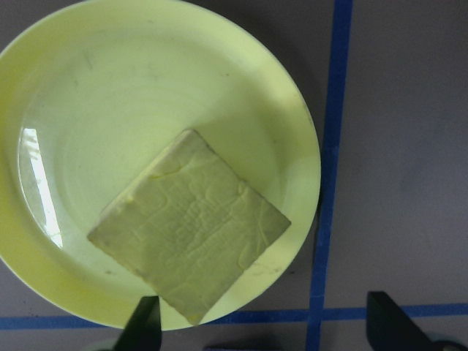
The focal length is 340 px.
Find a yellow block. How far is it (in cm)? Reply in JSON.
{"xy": [189, 223], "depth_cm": 15.3}
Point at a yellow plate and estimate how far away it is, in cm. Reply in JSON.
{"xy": [66, 95], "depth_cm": 18.0}
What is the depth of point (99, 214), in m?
0.199
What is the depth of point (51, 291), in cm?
19.4
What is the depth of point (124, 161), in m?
0.193
